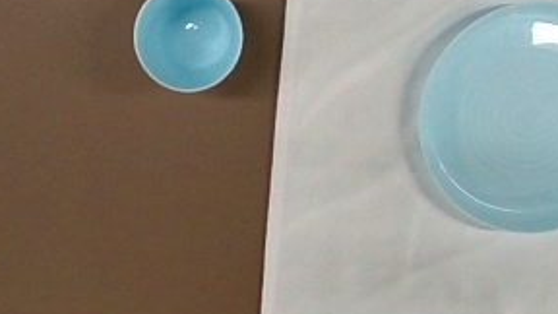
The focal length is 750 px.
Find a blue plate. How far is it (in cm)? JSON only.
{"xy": [533, 113], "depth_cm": 60.7}
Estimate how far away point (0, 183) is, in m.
0.636
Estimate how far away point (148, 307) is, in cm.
65.0
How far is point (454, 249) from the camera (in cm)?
63.2
